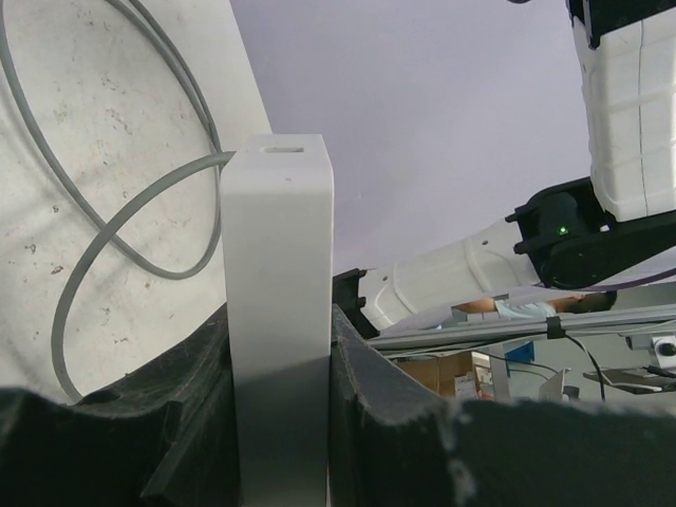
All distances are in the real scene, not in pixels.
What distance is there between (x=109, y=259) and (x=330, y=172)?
0.322 meters

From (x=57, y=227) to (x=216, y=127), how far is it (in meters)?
0.297

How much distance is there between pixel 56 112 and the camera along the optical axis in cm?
32.8

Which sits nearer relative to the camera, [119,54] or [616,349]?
[119,54]

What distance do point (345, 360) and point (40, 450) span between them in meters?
0.063

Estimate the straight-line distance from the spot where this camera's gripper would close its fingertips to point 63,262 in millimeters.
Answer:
244

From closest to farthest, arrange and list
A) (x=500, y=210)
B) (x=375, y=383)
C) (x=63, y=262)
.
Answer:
(x=375, y=383), (x=63, y=262), (x=500, y=210)

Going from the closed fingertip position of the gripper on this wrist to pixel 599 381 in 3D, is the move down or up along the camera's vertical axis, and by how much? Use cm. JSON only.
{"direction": "down", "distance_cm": 20.4}

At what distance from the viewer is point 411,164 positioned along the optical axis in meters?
0.804

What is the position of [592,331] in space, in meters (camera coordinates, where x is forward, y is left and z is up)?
(0.859, -0.457, -0.140)

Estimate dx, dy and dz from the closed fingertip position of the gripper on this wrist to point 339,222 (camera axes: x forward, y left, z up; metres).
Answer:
(0.728, -0.019, 0.078)

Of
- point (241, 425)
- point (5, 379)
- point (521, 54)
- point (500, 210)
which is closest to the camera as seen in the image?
point (241, 425)

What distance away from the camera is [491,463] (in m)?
0.031

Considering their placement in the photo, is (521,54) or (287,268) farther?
(521,54)

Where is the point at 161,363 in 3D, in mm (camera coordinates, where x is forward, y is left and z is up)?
(88, 35, -22)

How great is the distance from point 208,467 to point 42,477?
49 mm

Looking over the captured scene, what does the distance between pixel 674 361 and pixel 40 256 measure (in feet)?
3.073

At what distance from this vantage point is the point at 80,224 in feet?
1.094

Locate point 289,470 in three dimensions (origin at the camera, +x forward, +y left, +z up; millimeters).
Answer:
(112, 12, -54)

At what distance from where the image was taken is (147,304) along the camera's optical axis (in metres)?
0.393

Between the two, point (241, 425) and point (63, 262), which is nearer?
point (241, 425)

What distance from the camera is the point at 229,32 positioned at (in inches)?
25.77

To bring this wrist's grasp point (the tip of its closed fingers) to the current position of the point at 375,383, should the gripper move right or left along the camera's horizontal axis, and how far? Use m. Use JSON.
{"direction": "right", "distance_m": 0.024}

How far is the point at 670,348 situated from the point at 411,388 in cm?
93.8

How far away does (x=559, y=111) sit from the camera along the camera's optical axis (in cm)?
73.6

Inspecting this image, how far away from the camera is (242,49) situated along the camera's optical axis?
0.689m

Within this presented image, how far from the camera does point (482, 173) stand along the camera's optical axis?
796 millimetres
